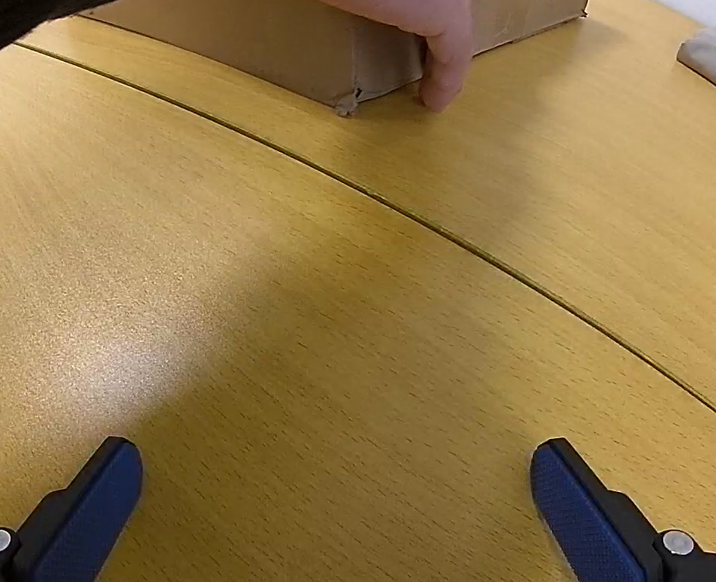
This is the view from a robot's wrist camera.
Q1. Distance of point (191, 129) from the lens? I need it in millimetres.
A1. 203 millimetres.

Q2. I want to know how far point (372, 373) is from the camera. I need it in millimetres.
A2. 128 millimetres.

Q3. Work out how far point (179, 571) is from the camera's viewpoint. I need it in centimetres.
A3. 9.1 centimetres.

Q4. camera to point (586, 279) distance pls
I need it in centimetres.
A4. 15.3 centimetres.

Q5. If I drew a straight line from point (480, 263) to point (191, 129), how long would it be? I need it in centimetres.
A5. 14.5 centimetres.

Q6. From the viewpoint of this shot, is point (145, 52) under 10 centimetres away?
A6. Nope.

